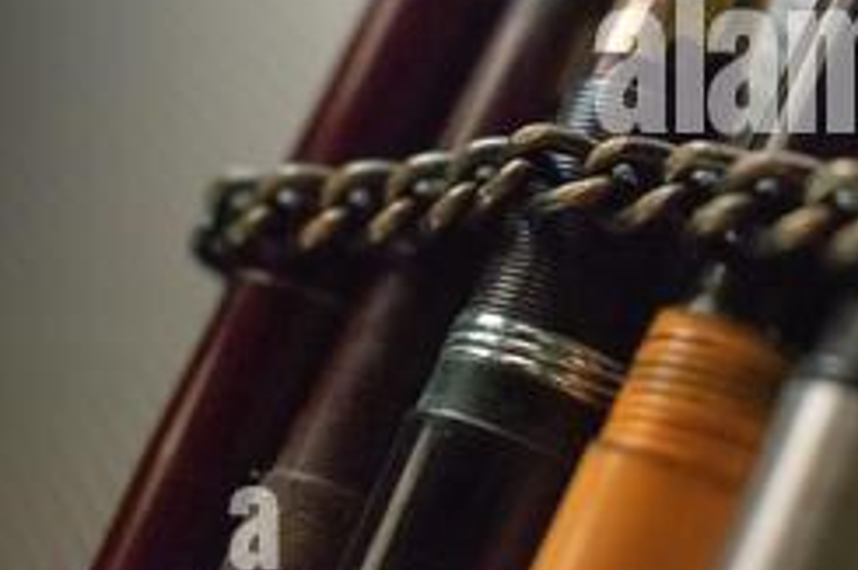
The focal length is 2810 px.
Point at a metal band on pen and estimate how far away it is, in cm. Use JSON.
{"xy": [534, 354], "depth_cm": 19.3}
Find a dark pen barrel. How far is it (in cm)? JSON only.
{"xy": [344, 127], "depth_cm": 23.5}
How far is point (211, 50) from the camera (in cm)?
31.2
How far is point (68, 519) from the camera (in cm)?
26.3
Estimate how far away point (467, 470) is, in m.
0.19
